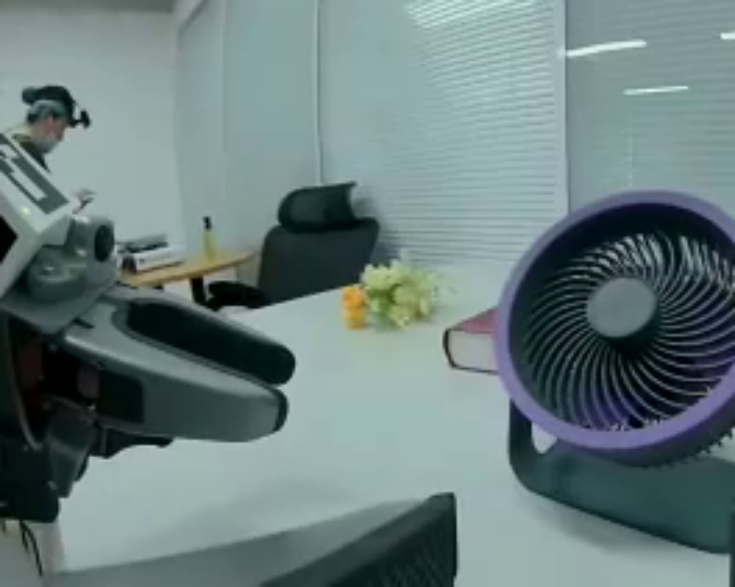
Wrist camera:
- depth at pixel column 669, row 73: 68.4 centimeters
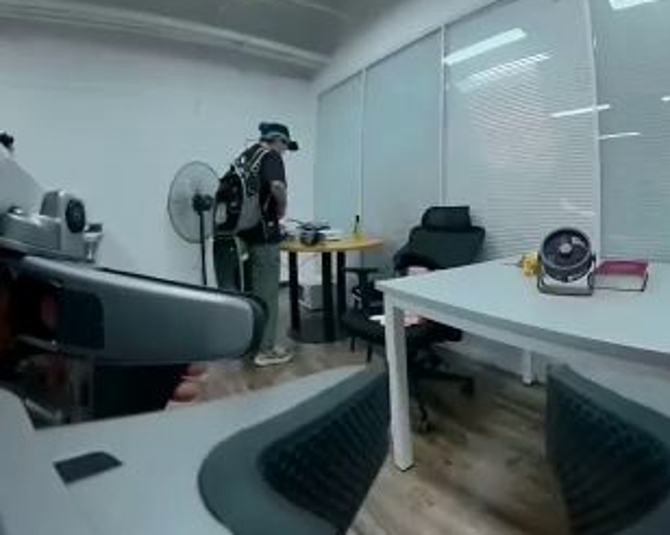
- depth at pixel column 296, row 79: 394.7 centimeters
